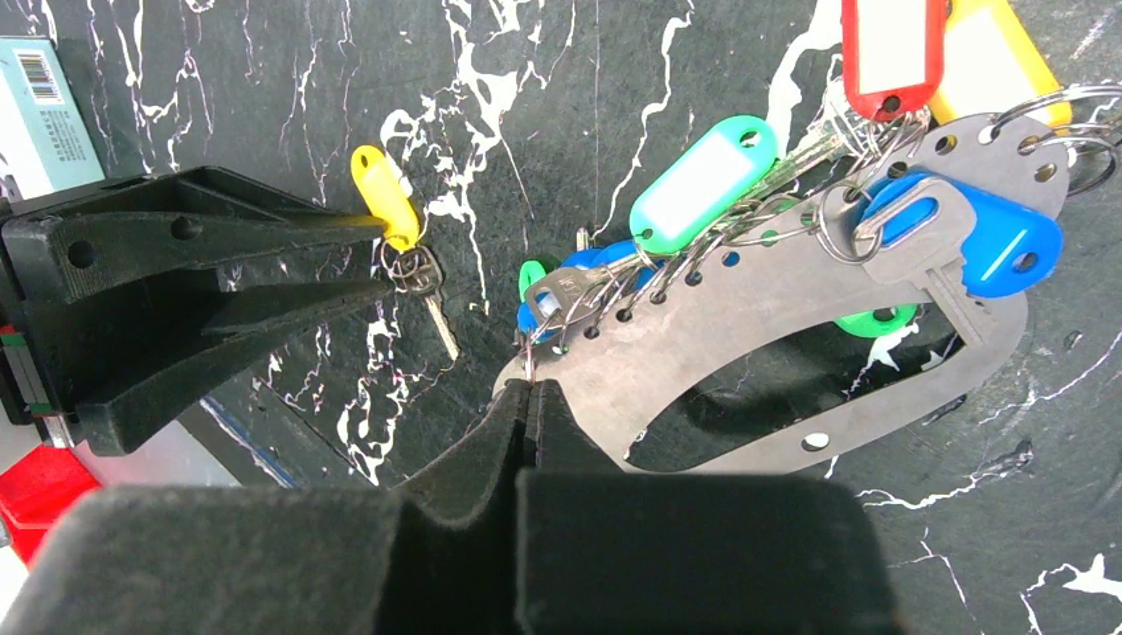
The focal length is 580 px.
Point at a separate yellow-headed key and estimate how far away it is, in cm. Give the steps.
Pixel: (372, 171)
Edges: (359, 147), (411, 248)
Apparent size = √((411 − 359)² + (248 − 147)²) = 114 px
Real size ≈ 4.9 cm
Depth = focal length × real size / apparent size = 580 × 4.9 / 114 = 24.9 cm
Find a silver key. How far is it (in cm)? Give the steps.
Pixel: (422, 277)
Edges: (409, 252), (460, 352)
Apparent size = √((460 − 409)² + (352 − 252)²) = 112 px
Real size ≈ 5.0 cm
Depth = focal length × real size / apparent size = 580 × 5.0 / 112 = 25.9 cm
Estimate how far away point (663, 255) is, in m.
0.169
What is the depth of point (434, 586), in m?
0.051
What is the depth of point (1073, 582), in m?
0.163
